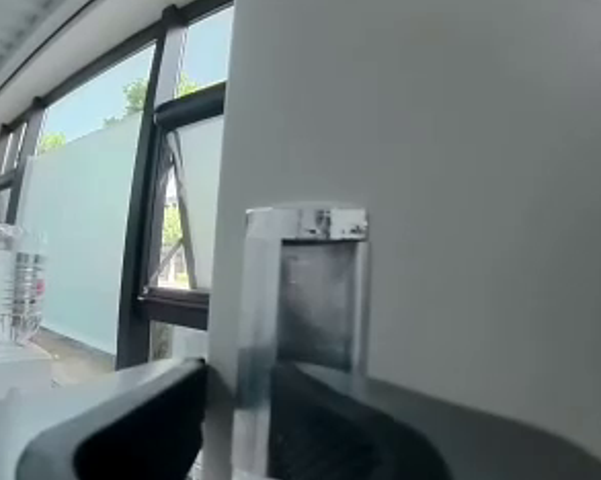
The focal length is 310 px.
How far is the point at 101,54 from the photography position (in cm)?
154.5

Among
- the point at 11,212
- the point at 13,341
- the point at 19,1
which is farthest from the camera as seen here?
the point at 11,212

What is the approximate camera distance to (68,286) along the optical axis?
1.463 meters

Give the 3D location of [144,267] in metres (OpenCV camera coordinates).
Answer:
(-0.626, 0.123, 1.155)

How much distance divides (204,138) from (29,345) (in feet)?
3.595

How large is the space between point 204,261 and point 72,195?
106.9 centimetres

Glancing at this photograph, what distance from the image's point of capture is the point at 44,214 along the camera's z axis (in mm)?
1642

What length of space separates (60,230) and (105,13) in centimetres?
134.0

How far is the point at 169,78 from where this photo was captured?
1.266m

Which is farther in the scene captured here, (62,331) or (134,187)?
(62,331)

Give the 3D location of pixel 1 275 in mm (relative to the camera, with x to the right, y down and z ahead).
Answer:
(-980, 148, 740)

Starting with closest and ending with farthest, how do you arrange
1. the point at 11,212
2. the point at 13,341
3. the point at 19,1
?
the point at 13,341
the point at 19,1
the point at 11,212

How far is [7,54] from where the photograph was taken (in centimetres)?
152.9

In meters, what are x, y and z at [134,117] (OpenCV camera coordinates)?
(-0.838, -0.627, 1.357)

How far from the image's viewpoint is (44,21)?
1.243 m

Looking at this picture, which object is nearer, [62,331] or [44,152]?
[62,331]

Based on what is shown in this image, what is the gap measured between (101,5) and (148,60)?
41.9cm

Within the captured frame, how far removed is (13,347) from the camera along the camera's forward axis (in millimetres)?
808

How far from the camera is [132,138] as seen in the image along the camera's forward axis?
4.406 feet

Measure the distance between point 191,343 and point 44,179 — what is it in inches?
66.47

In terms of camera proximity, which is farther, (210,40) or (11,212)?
(11,212)

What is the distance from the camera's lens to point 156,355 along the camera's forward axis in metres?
1.210

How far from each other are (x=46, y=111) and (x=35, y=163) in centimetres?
52.6
